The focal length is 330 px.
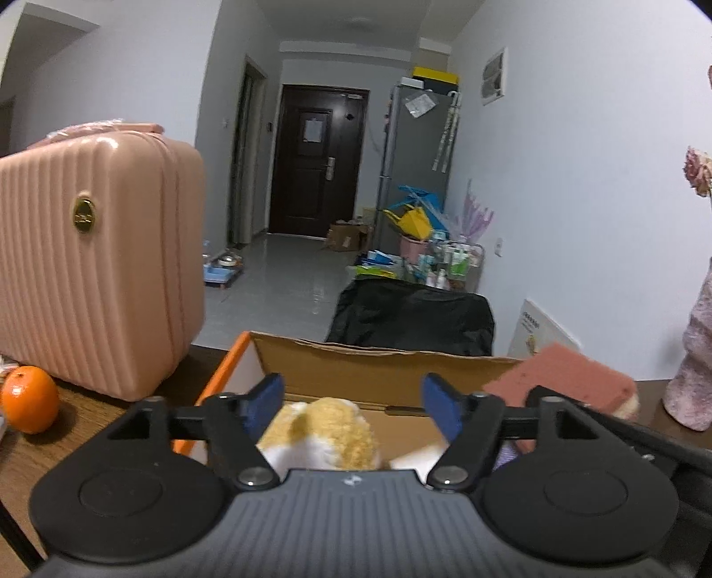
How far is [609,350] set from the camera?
0.724 m

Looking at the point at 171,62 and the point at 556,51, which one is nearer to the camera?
the point at 556,51

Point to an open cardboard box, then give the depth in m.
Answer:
(378, 368), 0.291 m

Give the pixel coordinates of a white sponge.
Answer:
(416, 457)

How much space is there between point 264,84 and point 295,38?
0.849 meters

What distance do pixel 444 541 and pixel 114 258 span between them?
0.243 m

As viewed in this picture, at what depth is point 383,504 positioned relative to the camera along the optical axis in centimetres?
5.1

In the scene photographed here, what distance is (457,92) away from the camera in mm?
2298

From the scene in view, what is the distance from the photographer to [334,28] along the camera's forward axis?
112.80 inches

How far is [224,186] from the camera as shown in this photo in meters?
2.859

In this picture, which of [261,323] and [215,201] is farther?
[215,201]

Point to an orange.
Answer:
(28, 398)

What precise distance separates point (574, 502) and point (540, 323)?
1236 millimetres

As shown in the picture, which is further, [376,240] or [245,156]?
[245,156]

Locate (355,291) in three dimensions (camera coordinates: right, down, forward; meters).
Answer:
(0.004, -0.019, 1.027)

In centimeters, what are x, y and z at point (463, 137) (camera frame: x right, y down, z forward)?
(82.7, -121.1, 221.8)

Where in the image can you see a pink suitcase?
(98,262)

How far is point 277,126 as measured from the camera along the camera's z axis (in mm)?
3974

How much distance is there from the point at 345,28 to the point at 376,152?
1.740m

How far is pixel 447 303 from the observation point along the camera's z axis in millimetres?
988

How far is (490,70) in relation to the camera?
1.604 metres
